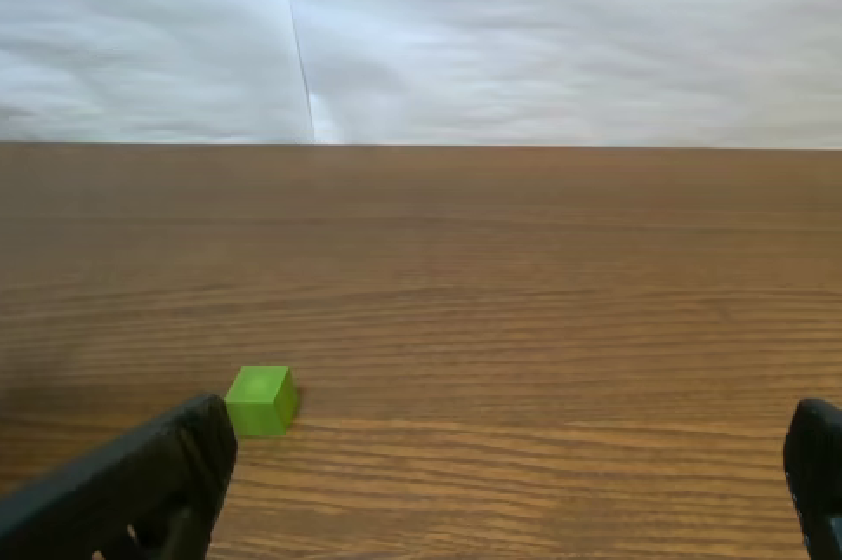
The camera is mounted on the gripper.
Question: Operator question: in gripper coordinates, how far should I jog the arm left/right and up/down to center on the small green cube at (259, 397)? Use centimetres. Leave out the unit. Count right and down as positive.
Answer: -12.8, 12.7

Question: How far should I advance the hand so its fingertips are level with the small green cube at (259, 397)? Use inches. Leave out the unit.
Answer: 5.7

